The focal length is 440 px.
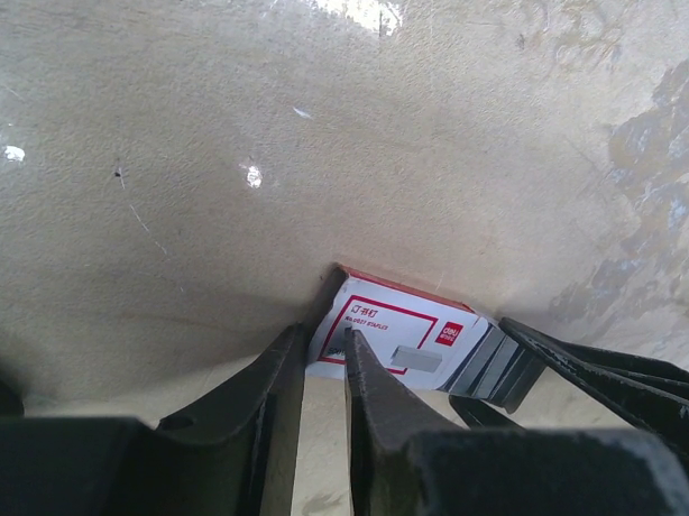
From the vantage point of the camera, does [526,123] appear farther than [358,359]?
Yes

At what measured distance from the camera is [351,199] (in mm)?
134

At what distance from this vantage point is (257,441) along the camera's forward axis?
0.218 feet

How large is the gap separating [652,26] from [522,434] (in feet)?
0.60

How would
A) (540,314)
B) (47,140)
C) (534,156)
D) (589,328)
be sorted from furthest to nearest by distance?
(589,328)
(540,314)
(534,156)
(47,140)

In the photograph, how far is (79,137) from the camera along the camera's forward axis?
95mm

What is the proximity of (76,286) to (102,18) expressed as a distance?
63mm

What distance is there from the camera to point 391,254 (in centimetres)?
15.2

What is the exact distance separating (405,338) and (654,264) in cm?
17.8

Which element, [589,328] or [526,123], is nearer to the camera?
[526,123]

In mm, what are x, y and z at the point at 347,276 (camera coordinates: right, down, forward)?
(1, 6, 140)

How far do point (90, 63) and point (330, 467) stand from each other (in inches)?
7.15

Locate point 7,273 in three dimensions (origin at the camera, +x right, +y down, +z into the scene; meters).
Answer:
(-0.079, 0.004, 0.102)

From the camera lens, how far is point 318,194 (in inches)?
5.05

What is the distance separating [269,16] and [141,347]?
9.5 centimetres

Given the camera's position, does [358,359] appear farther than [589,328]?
No

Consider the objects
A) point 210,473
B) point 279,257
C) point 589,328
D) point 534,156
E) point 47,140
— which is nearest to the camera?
point 210,473

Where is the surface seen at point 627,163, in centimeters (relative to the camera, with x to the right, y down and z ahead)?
(12.4, -4.1, 18.8)

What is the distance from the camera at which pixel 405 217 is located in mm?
147

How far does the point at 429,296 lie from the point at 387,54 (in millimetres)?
86

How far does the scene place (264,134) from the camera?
0.11 meters

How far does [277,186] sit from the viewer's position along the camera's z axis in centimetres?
12.1

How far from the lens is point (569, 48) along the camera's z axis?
143 millimetres
